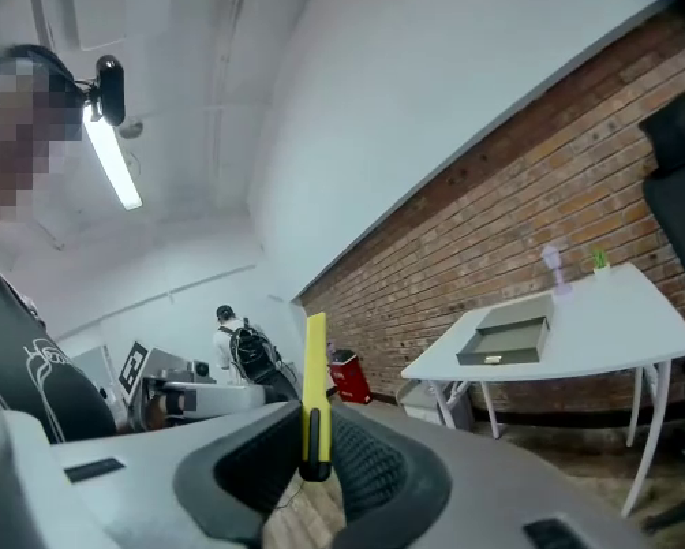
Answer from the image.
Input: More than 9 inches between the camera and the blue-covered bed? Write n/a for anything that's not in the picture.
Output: n/a
